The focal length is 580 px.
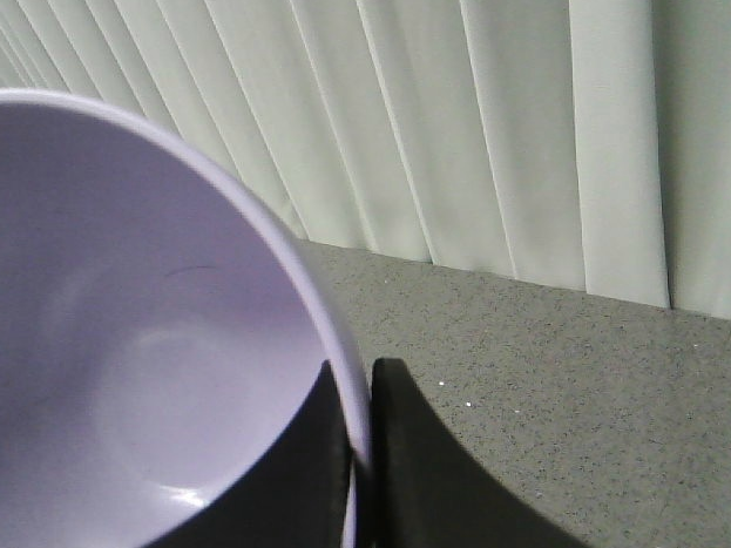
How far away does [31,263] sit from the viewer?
15.9cm

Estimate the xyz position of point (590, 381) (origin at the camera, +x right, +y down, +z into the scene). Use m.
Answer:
(0.233, 0.112, 0.605)

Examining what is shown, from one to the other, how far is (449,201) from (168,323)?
2.059 ft

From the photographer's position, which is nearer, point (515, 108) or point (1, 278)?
point (1, 278)

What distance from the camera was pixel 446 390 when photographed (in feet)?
2.15

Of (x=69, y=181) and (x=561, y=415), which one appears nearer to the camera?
(x=69, y=181)

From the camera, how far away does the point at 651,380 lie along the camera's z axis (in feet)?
1.92

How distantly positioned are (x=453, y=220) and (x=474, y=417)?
0.921ft

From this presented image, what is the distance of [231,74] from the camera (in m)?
0.86

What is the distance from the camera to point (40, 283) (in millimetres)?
164

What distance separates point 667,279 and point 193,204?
624 mm

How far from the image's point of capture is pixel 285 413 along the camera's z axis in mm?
161

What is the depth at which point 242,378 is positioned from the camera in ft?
0.55

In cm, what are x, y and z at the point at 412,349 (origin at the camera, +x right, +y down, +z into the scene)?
(5.9, 9.4, 72.5)

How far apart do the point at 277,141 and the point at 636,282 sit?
1.813ft

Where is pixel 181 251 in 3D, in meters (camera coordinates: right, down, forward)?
(-0.050, -0.006, 0.157)

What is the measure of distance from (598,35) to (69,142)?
0.50 meters

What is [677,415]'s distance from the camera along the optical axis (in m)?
0.55

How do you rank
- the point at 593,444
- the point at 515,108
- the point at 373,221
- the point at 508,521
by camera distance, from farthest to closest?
the point at 373,221 > the point at 515,108 > the point at 593,444 > the point at 508,521

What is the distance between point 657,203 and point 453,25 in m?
0.28

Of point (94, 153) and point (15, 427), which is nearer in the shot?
point (94, 153)

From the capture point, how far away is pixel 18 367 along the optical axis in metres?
0.17

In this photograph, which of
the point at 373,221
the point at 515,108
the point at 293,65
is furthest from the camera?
the point at 373,221
